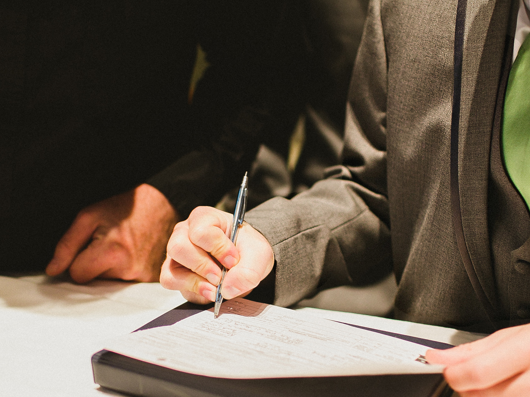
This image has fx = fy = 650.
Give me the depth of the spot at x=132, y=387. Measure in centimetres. 50
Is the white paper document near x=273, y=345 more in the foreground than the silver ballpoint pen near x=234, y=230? Yep.
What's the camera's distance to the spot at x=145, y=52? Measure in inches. 35
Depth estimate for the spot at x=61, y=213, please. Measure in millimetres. 893
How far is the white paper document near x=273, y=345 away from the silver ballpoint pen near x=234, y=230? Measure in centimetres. 17
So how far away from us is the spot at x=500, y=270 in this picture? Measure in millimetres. 608
